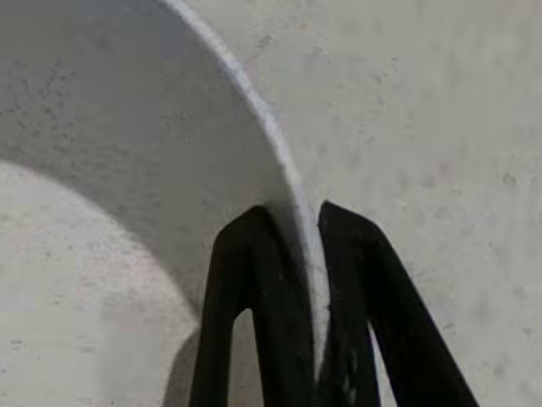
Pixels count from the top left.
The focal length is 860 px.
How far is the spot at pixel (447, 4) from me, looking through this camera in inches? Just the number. 9.6
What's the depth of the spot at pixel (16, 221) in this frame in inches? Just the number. 6.6
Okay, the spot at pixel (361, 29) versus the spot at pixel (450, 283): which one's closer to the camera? spot at pixel (450, 283)
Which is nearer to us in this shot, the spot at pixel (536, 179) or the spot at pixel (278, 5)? spot at pixel (536, 179)
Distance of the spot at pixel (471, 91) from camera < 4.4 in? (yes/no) no
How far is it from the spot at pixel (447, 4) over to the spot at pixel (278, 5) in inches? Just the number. 1.8
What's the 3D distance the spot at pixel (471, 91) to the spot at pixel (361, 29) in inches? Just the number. 1.4
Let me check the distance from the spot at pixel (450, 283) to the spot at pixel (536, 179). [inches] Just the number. 1.5
